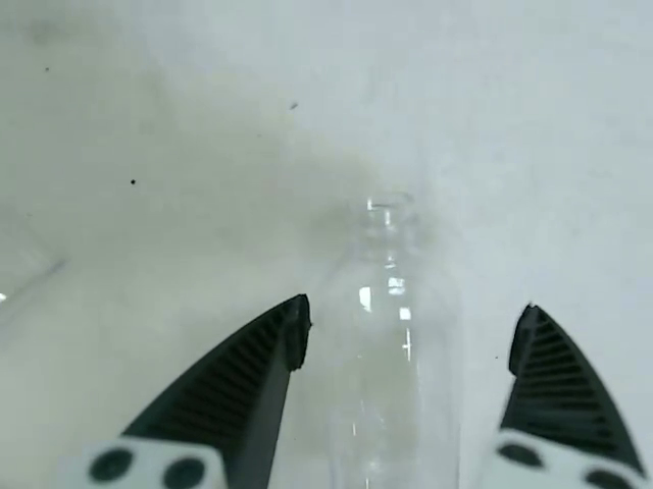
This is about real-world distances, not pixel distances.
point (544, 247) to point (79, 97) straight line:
5.9 inches
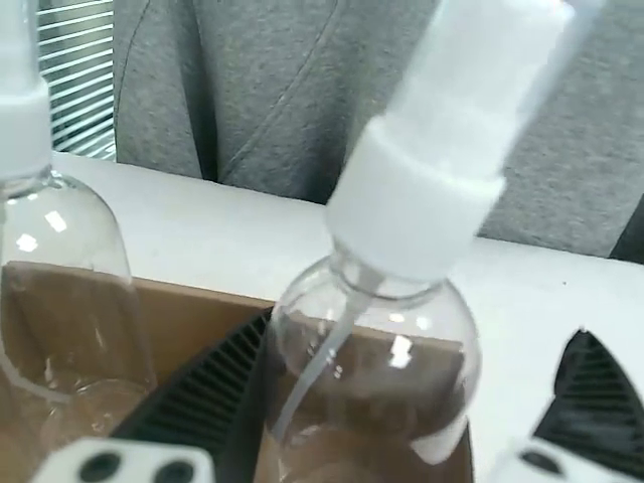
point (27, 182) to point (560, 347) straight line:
8.5 inches
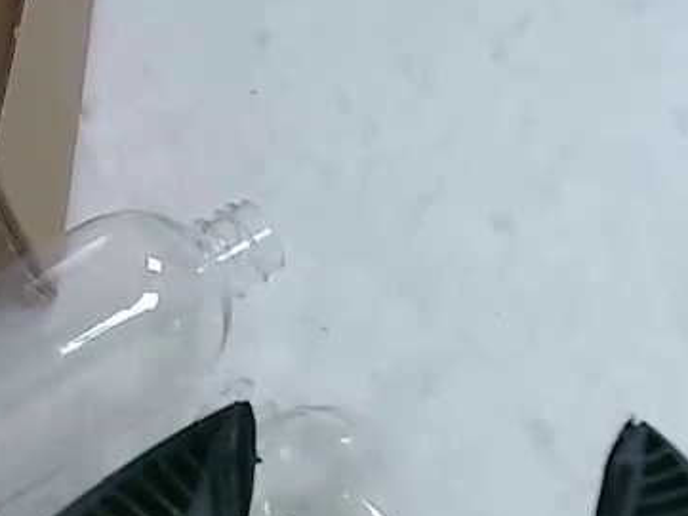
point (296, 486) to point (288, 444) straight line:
0.4 inches
